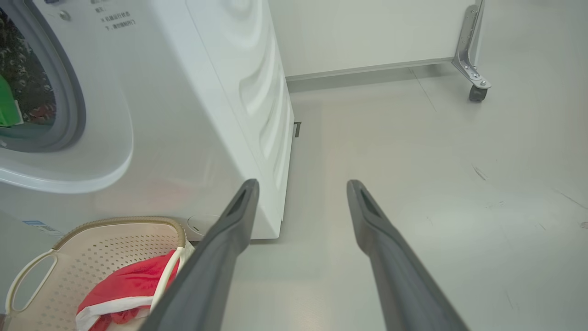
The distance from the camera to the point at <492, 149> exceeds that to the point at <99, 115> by 264mm.
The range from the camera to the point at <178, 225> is 354mm.
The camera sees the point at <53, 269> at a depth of 360mm.
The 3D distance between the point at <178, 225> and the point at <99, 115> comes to 188mm.
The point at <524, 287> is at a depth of 327mm.
